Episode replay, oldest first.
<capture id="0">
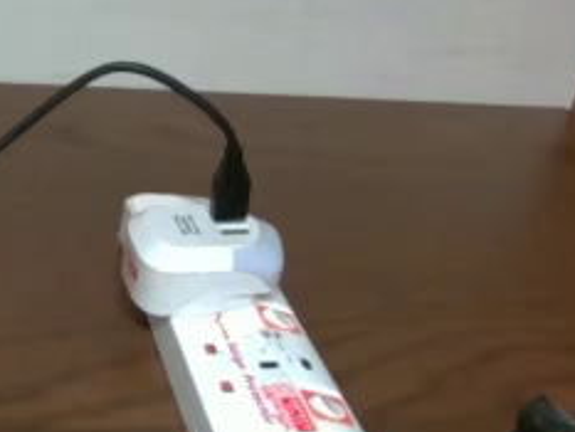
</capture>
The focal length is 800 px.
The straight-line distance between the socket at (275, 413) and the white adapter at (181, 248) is 81 mm.
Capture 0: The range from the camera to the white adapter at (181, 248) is 347 mm.
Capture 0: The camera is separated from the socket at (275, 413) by 312 mm.
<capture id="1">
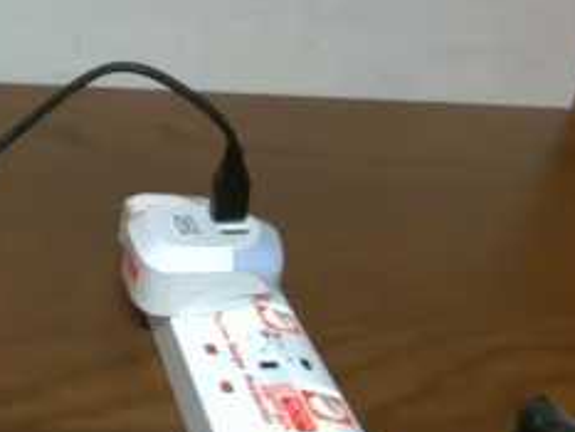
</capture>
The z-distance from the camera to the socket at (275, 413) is 312 mm.
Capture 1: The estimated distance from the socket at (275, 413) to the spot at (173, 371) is 55 mm.
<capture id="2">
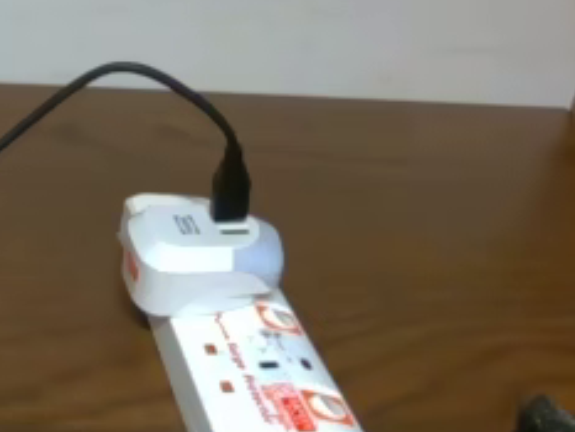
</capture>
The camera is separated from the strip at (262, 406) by 315 mm.
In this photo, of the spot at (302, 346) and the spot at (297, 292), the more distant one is the spot at (297, 292).
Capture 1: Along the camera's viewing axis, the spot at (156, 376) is 353 mm out.
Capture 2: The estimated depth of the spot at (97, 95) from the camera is 605 mm.
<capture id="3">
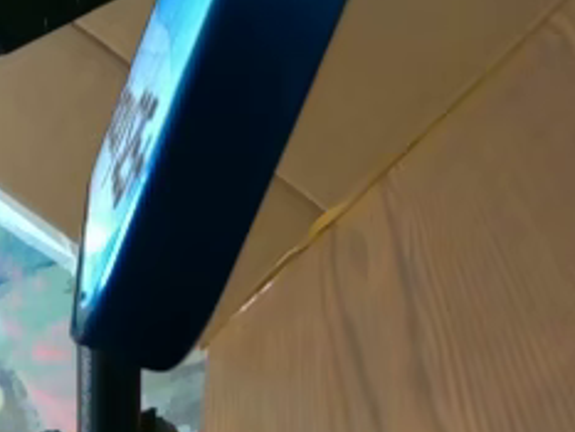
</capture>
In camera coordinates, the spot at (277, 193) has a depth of 833 mm.
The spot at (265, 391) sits 714 mm from the camera.
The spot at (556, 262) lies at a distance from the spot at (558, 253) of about 7 mm.
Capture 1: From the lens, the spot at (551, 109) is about 785 mm away.
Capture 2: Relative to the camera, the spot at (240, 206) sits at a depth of 366 mm.
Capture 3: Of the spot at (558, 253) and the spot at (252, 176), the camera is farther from the spot at (558, 253).
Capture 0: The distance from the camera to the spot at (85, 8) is 582 mm.
